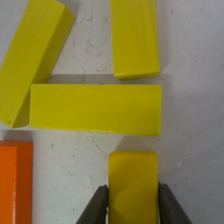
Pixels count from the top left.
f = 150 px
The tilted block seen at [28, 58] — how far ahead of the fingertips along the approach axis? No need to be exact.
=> 0.05 meters
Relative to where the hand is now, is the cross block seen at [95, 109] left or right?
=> left
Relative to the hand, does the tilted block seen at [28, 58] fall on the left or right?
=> left
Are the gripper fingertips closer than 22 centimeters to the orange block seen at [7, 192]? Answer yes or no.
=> yes
